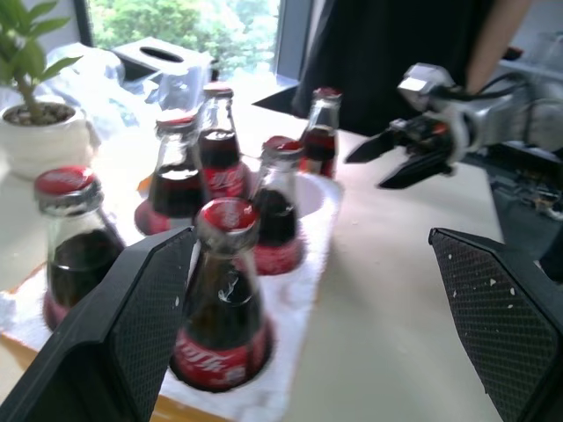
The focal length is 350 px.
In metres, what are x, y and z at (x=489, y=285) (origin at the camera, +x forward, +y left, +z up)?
(0.074, -0.045, -0.016)

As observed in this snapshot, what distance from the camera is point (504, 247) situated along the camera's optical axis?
0.077m

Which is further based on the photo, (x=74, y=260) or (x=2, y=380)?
(x=2, y=380)

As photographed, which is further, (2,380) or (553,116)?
(553,116)

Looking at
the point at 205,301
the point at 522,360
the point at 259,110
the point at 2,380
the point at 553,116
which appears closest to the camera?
the point at 522,360

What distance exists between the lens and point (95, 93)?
1.562 ft

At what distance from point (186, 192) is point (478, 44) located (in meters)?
0.809

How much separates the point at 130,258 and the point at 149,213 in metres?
0.193

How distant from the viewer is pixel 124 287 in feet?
0.211

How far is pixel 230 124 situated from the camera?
32.5 cm

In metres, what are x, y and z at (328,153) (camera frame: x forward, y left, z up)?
(0.382, -0.052, 0.065)

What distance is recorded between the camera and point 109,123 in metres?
0.474

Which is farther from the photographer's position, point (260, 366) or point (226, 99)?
point (226, 99)

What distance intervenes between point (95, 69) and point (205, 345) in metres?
0.566

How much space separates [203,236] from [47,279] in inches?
3.70

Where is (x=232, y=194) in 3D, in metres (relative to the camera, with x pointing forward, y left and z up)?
(0.332, 0.046, 0.017)

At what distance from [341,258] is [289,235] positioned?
169mm

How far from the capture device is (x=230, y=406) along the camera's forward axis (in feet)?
0.573

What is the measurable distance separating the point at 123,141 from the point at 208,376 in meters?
0.390

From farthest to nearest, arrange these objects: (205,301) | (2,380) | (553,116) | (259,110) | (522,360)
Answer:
(259,110) → (553,116) → (2,380) → (205,301) → (522,360)

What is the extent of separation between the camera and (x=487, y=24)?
2.453 ft

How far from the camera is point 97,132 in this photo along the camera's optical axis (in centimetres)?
47.6

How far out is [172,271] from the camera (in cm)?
8.3
